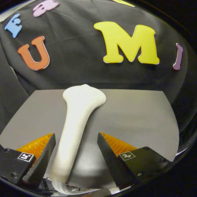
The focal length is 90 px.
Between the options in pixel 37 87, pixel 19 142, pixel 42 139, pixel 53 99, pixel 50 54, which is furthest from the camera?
pixel 37 87

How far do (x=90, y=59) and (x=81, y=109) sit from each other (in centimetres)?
42.5

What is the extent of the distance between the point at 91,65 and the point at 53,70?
0.275 metres

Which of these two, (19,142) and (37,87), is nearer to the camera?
(19,142)

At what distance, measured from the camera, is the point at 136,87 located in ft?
1.931

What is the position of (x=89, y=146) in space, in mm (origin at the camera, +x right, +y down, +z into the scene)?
(-11, 104, 146)

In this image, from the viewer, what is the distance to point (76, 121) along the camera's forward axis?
151mm

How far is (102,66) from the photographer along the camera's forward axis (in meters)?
0.509

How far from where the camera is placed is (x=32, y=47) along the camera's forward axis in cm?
36.8

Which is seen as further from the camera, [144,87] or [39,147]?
[144,87]

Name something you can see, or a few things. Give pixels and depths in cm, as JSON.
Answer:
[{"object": "black cloth wall", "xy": [69, 65], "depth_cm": 51.2}, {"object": "grey tabletop", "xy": [137, 115], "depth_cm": 20.6}, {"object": "white garment steamer", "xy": [79, 115], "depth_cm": 16.2}]

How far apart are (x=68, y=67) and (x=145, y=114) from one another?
0.528 metres

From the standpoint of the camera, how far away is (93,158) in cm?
12.3

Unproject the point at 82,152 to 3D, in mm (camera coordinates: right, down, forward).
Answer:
(-22, 115, 133)

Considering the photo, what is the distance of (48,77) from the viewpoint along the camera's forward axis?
0.579 metres

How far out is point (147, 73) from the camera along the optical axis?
500mm

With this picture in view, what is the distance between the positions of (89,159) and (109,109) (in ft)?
0.486

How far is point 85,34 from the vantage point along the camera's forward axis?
356mm
